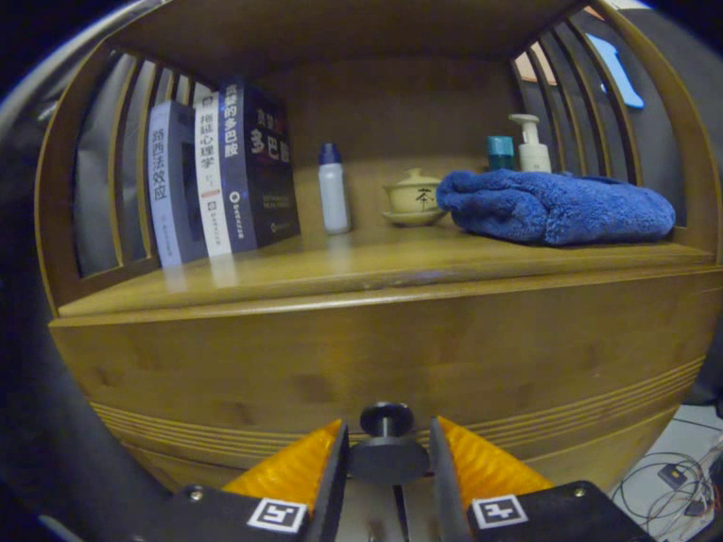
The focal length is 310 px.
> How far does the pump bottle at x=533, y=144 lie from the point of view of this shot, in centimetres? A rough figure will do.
Close to 36 centimetres.
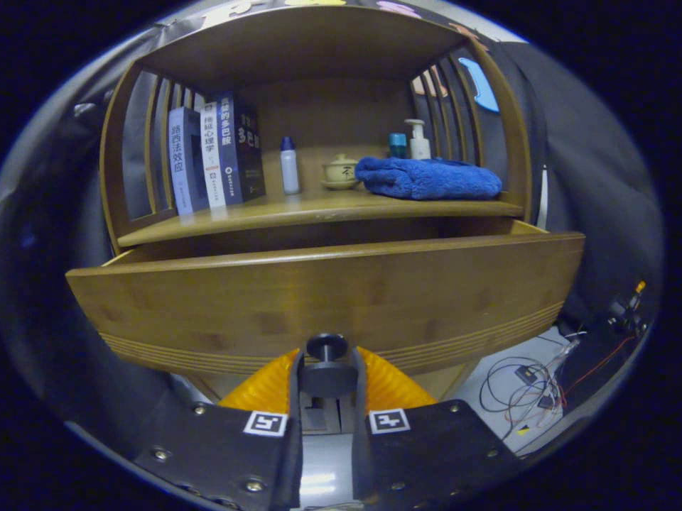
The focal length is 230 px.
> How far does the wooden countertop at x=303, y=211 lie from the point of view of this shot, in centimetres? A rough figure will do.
Close to 22 centimetres.
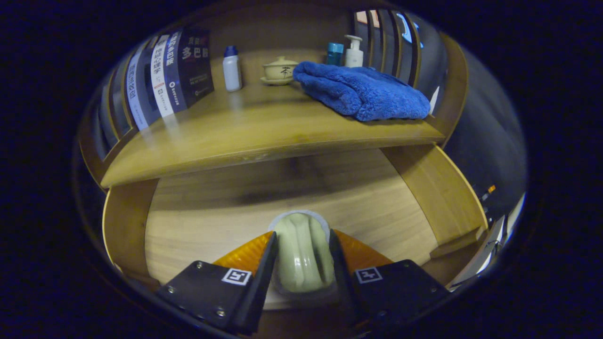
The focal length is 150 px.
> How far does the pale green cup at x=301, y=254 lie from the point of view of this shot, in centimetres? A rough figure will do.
Close to 11 centimetres.
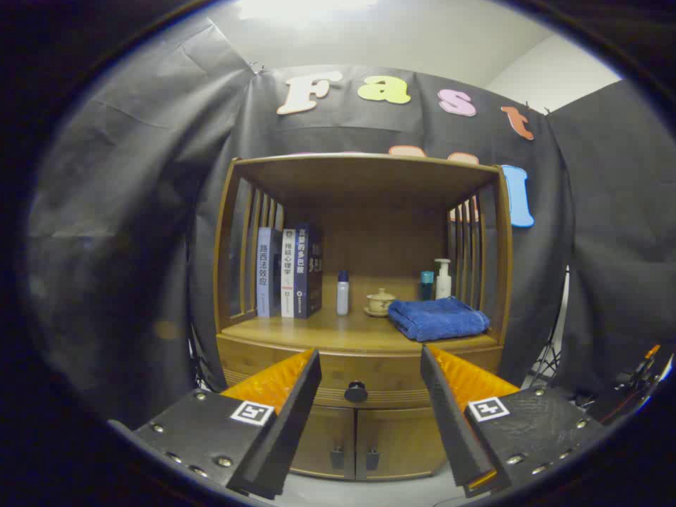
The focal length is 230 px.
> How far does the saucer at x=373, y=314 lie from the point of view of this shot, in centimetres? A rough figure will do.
Close to 58 centimetres.
